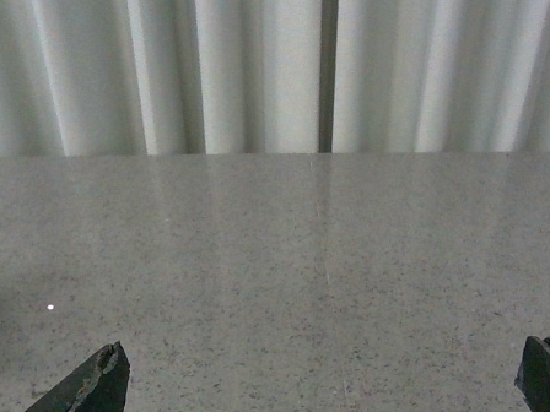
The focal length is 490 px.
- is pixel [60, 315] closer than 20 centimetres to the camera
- no
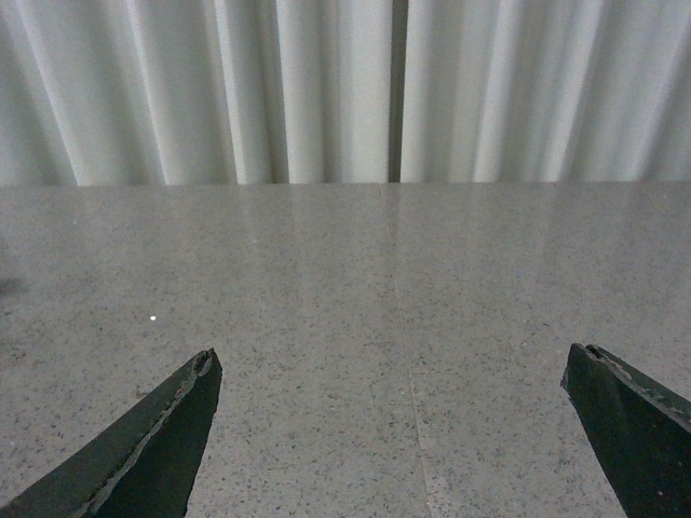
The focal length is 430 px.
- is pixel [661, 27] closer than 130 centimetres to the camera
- yes
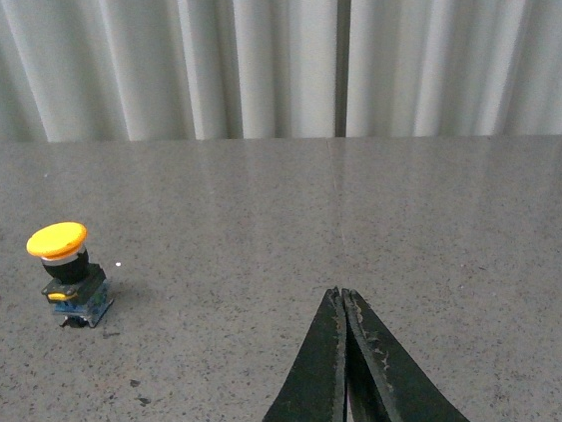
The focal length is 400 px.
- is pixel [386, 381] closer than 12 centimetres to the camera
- yes
